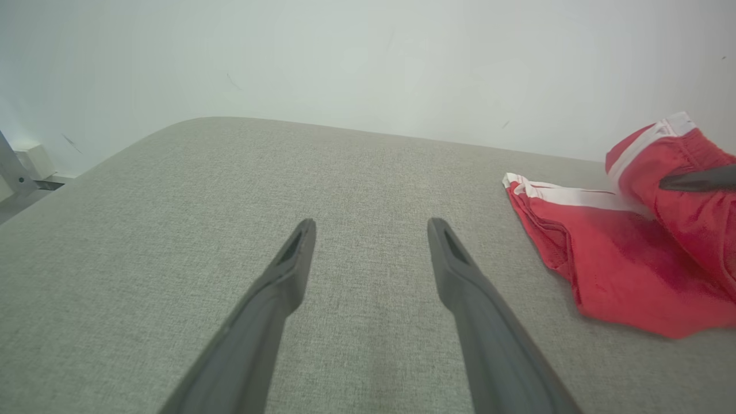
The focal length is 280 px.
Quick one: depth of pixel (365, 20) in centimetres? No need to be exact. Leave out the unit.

52

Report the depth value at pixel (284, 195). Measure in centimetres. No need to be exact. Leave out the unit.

28

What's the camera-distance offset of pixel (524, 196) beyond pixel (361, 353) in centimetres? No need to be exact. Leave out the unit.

12

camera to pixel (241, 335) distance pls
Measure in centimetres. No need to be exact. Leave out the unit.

6

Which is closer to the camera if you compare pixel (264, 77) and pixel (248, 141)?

pixel (248, 141)

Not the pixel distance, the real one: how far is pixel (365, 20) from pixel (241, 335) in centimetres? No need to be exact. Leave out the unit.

61

